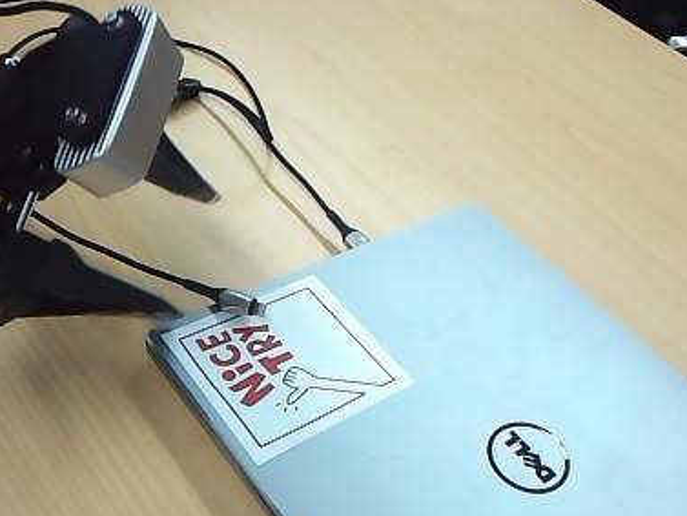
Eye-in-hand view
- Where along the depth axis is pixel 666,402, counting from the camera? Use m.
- 0.420 m
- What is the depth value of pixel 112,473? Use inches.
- 14.9 in
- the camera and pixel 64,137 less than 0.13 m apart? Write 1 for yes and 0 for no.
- 0
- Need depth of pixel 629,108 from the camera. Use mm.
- 700 mm
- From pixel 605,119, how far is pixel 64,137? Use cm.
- 49.7 cm
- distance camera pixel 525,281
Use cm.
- 47.8 cm
